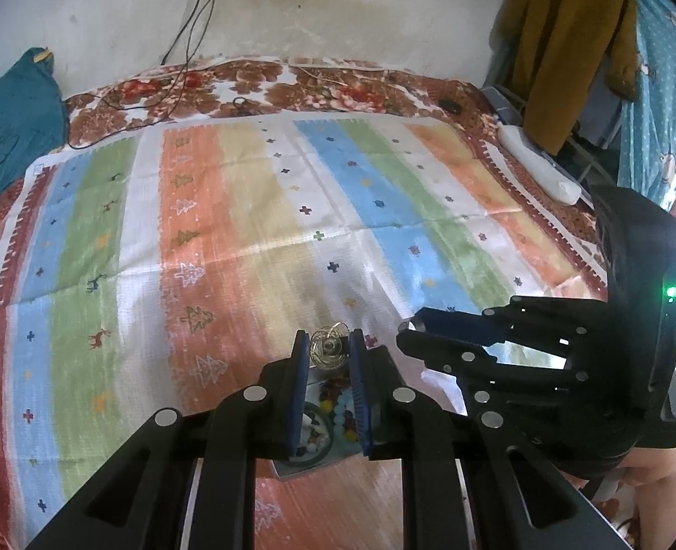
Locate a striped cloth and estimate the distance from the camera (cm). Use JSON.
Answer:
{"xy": [253, 221], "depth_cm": 41.9}

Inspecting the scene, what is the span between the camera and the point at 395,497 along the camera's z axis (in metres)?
0.228

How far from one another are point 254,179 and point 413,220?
0.292 metres

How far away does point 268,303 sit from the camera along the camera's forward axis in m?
0.350

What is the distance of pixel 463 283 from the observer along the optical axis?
1.451 ft

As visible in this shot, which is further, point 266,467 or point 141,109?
point 141,109

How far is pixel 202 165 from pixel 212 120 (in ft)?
0.666

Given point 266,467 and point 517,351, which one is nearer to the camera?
point 266,467

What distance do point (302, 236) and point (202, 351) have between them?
0.708 feet

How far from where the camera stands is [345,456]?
10.11 inches

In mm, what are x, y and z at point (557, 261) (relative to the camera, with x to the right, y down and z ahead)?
(527, -30, 552)

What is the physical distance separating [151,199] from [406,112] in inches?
31.05

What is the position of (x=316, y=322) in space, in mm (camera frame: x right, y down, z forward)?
(-26, 57, 349)

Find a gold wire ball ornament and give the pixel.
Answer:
(329, 348)

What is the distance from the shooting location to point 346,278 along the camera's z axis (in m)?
0.395

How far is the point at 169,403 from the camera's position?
0.245 meters

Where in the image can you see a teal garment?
[7, 131]

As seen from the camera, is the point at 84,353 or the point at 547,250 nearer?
the point at 84,353

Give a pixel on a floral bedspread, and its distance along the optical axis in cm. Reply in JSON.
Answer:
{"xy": [275, 84], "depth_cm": 71.1}

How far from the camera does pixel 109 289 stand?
295 millimetres

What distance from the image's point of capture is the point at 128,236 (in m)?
0.350
